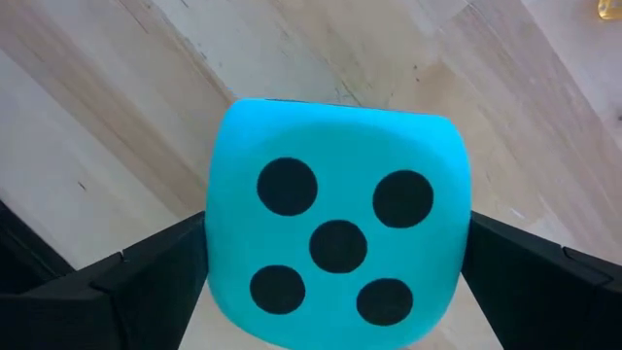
Say the depth of the teal die near 219,244. [meters] Answer: Around 0.097 m
Say the depth of point 474,93. [meters] Answer: Around 0.158 m
Say the depth of point 55,135. [meters] Answer: Around 0.167 m
